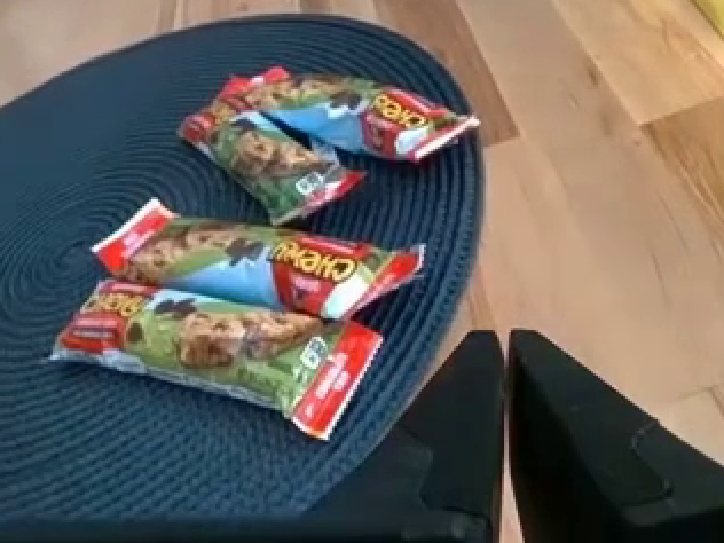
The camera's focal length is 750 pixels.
Does the camera see the surface at column 237, row 120 at a greater distance than the surface at column 104, row 42? Return a boolean.
False
I'd like the distance from the camera to the surface at column 473, row 35. [inches] Digits only.
14.8
Which is the far one, the surface at column 408, row 207 or the surface at column 695, row 216?
surface at column 408, row 207
How far would I have to move to get from the surface at column 282, row 365 to the surface at column 473, row 35 in a straight line (inches)? Digits only.
8.2
Is the surface at column 282, row 365 nearer to the camera than the surface at column 525, row 184, or the other way round?
surface at column 282, row 365
